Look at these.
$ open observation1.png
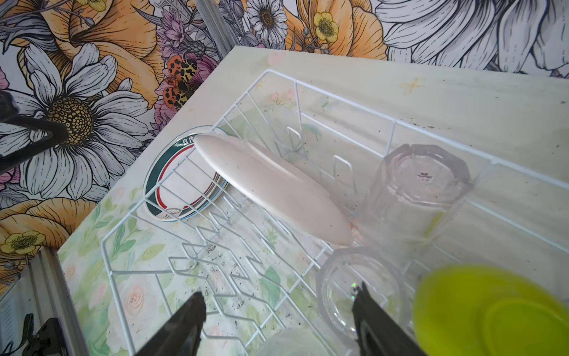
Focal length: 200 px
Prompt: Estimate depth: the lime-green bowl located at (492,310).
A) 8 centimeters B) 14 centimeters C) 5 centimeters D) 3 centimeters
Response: B) 14 centimeters

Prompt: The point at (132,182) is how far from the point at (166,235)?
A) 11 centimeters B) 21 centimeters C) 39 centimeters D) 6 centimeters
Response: B) 21 centimeters

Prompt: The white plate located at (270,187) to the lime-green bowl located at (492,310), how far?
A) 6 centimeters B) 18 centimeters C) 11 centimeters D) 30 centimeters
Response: B) 18 centimeters

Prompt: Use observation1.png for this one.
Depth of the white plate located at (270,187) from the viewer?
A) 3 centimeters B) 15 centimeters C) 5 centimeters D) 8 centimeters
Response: B) 15 centimeters

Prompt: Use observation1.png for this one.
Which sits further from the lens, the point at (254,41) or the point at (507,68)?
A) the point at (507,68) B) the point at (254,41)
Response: B) the point at (254,41)

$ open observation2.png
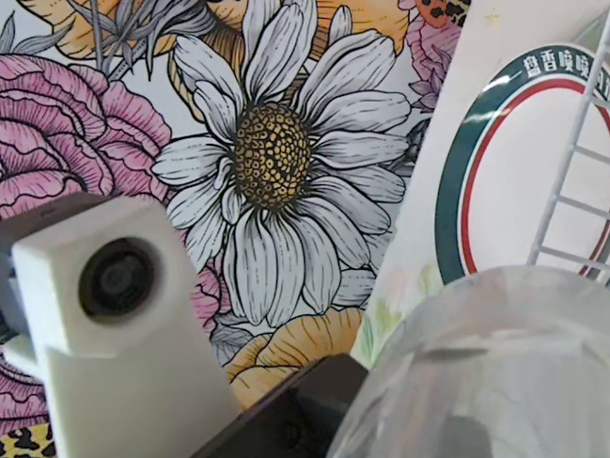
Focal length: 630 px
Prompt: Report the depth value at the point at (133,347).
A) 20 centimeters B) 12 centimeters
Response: A) 20 centimeters

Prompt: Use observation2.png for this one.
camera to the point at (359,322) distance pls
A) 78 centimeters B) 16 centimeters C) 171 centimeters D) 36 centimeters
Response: A) 78 centimeters

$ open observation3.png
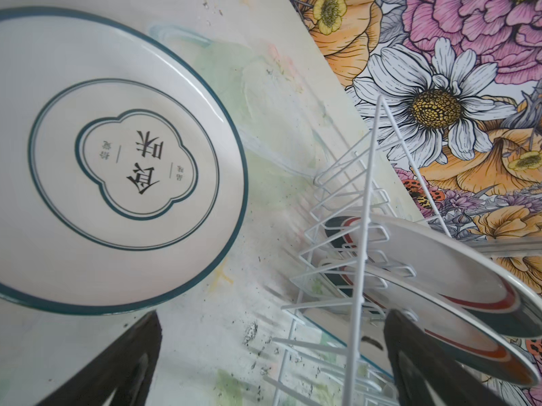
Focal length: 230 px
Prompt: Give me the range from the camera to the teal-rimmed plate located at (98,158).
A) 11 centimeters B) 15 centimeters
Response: B) 15 centimeters

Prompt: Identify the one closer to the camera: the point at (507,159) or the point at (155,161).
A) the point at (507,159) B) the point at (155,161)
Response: B) the point at (155,161)

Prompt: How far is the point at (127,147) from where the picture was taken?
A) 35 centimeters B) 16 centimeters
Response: B) 16 centimeters

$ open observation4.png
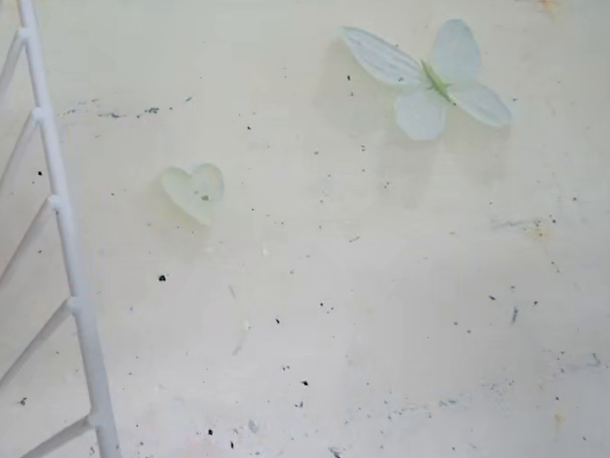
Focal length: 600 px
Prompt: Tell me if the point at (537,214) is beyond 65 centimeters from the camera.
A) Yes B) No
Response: B) No

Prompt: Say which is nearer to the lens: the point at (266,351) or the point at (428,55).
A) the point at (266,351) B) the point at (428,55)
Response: A) the point at (266,351)

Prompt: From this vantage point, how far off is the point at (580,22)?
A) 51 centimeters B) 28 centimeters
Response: A) 51 centimeters

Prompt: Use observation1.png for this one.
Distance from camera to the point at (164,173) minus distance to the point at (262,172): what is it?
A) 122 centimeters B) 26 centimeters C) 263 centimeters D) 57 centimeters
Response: B) 26 centimeters

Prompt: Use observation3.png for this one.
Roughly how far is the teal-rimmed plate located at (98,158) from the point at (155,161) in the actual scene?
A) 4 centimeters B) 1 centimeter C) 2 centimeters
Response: A) 4 centimeters

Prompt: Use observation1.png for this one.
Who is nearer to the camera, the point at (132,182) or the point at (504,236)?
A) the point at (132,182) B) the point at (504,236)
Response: B) the point at (504,236)

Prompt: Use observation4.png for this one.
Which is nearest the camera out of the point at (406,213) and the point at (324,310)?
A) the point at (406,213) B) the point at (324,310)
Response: B) the point at (324,310)

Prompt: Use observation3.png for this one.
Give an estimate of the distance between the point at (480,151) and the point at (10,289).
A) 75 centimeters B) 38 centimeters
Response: A) 75 centimeters

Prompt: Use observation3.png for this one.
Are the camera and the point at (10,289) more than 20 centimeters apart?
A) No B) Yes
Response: A) No

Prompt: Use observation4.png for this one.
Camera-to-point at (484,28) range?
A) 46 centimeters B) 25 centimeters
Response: A) 46 centimeters

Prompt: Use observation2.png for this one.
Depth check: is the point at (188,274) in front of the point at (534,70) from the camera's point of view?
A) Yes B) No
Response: A) Yes

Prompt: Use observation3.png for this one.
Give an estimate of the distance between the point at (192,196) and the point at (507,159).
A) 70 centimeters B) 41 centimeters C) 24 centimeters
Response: A) 70 centimeters

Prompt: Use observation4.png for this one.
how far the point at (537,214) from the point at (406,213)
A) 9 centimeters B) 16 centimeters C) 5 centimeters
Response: A) 9 centimeters

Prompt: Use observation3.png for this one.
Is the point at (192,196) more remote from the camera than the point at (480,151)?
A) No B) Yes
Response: A) No

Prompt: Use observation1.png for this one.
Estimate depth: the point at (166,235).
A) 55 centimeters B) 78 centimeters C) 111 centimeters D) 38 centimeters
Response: D) 38 centimeters

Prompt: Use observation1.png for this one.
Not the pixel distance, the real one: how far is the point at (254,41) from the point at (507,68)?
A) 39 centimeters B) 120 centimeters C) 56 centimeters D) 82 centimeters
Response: C) 56 centimeters

